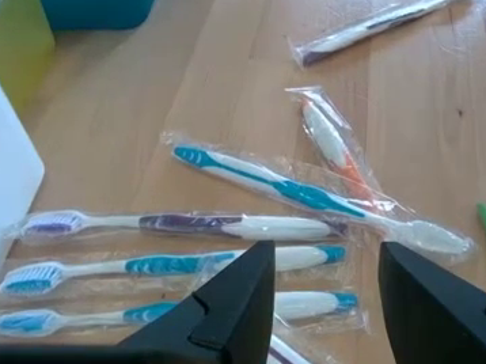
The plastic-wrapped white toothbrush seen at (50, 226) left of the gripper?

Yes

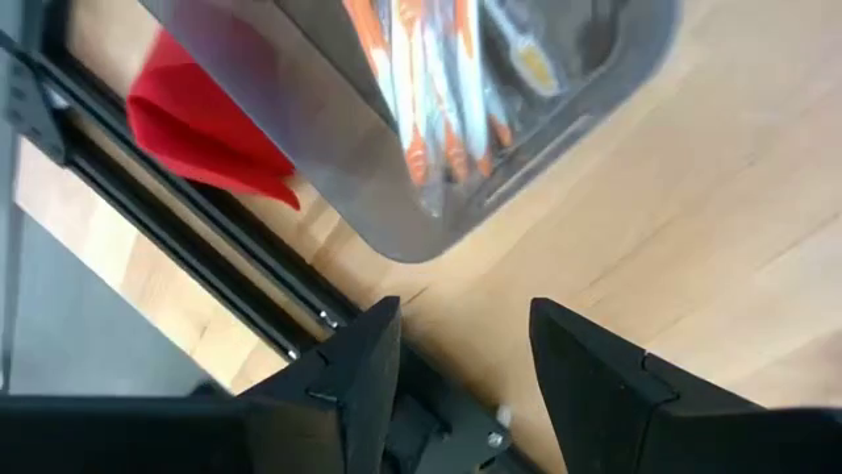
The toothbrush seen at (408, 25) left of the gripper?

Yes

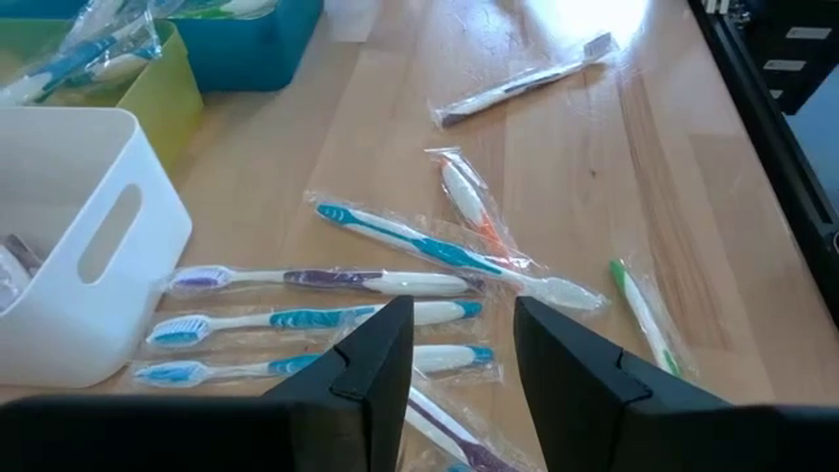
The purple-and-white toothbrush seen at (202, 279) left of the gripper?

Yes

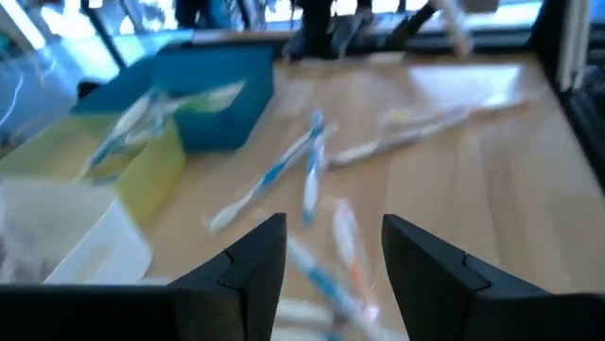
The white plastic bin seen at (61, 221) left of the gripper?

Yes

